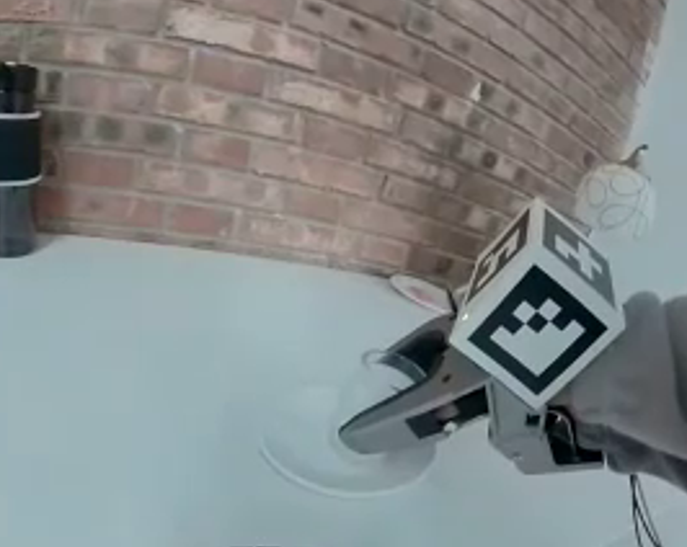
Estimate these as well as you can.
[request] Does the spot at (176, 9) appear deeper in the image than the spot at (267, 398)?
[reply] Yes
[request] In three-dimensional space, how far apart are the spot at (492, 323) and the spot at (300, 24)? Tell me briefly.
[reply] roughly 57.4 cm
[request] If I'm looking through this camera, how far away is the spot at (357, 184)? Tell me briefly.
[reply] 72.4 cm from the camera.
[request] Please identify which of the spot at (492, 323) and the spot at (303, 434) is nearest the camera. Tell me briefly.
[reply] The spot at (492, 323), by the look of it.
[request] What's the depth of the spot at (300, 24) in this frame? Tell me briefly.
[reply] Roughly 57.7 cm from the viewpoint.
